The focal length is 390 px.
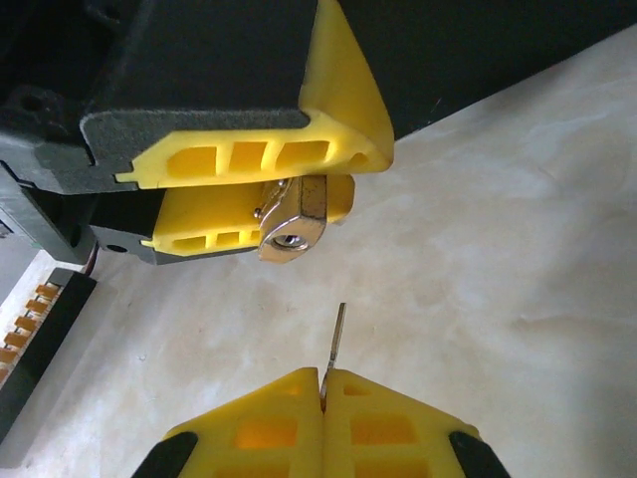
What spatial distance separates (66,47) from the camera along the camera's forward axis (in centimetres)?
7.3

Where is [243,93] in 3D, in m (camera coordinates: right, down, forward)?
(-0.014, -0.027, 0.070)

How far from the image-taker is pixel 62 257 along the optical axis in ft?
0.361

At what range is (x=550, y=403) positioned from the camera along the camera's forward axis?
0.087 meters

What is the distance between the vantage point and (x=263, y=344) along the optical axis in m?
0.157

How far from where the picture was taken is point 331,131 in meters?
0.081

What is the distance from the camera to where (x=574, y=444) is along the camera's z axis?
81 millimetres

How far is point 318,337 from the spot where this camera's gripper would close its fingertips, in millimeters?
47

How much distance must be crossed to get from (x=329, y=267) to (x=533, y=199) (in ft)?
0.246

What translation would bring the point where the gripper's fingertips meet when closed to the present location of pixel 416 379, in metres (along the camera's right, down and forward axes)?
(0.027, 0.003, 0.016)

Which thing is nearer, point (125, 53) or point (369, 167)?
point (125, 53)

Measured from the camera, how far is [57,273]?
1.103ft

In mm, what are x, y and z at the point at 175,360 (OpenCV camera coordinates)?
(-70, 57, 190)

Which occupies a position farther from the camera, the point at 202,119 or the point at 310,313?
the point at 310,313

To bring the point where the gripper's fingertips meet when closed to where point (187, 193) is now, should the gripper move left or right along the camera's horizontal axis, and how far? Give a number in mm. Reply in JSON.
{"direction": "left", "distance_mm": 37}

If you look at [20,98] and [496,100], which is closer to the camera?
[20,98]

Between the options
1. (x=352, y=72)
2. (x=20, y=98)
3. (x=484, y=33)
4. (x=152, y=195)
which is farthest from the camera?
(x=484, y=33)

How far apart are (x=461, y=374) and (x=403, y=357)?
0.71 inches

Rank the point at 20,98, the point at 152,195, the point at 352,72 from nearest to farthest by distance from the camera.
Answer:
the point at 20,98 < the point at 352,72 < the point at 152,195

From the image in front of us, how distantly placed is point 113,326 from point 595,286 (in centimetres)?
26.2

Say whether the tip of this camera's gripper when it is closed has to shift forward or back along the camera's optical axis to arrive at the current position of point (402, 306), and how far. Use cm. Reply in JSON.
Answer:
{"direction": "forward", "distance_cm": 3.2}

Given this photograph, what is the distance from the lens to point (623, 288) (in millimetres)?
89

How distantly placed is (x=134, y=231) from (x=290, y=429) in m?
0.065

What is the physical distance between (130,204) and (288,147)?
49 millimetres

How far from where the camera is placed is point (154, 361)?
0.660 feet

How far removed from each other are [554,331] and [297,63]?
8.5 cm

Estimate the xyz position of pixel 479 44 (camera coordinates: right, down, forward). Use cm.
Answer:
(5.4, -6.7, 13.2)
